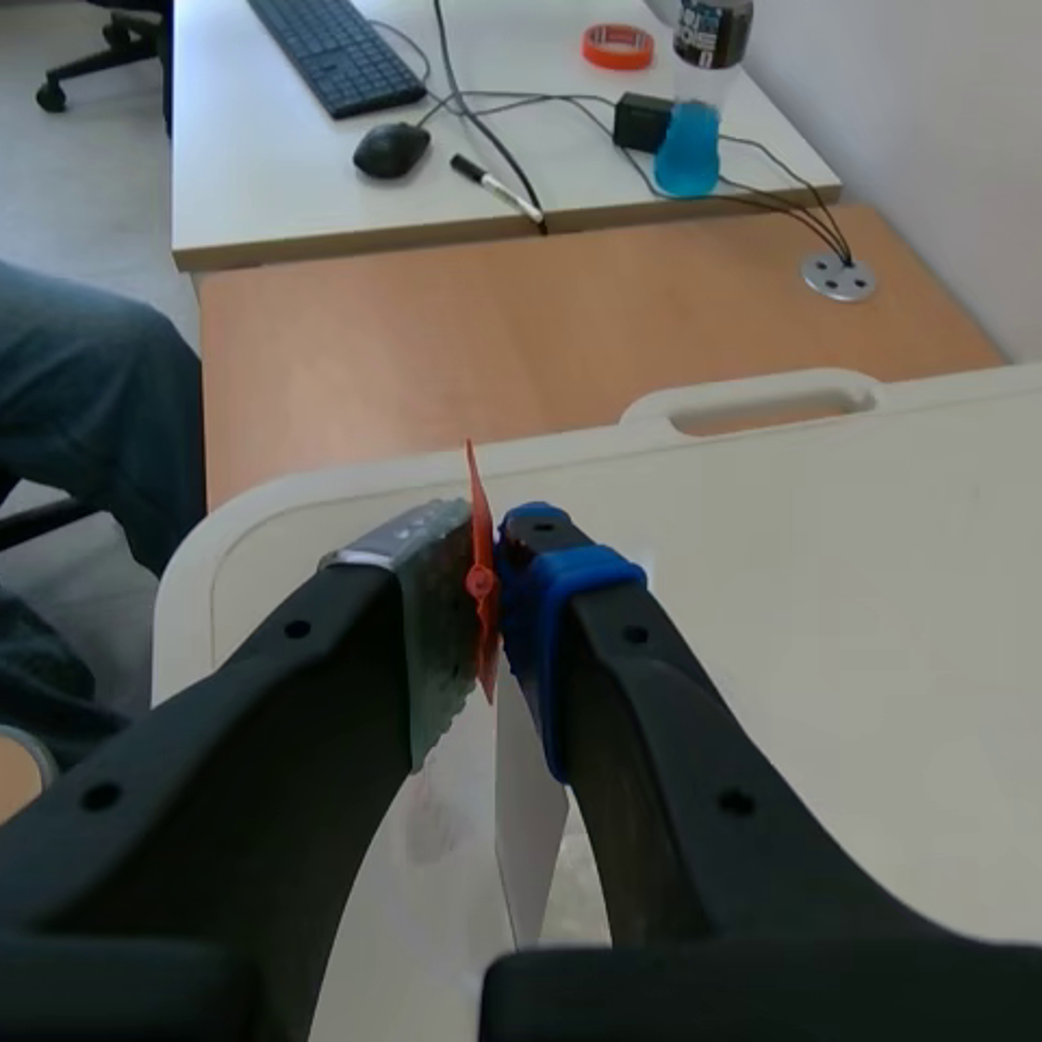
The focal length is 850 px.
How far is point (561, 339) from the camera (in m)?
0.738
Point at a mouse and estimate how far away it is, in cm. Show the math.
Position in the image: (391, 150)
Edge pixels: (368, 133), (415, 164)
Span in pixels = √((415 − 368)² + (164 − 133)²) = 56 px
Physical span ≈ 5.6 cm
Depth = focal length × physical span / span in pixels = 850 × 5.6 / 56 = 85.0 cm
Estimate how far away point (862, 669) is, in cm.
31.6
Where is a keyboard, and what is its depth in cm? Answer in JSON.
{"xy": [352, 70], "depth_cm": 97.6}
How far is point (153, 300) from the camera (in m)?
1.802
